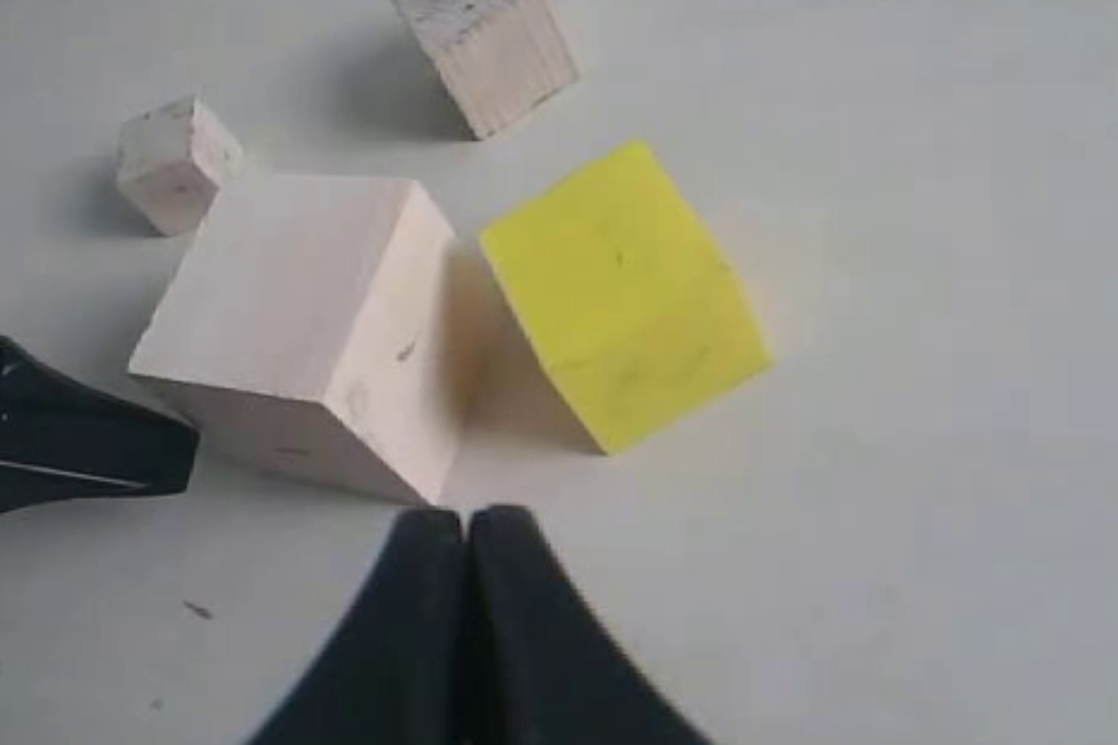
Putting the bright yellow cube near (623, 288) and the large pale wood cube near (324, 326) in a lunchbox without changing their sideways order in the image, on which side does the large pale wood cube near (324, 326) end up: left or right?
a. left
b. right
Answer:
a
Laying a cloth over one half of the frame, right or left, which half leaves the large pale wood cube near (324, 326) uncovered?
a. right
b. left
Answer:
a
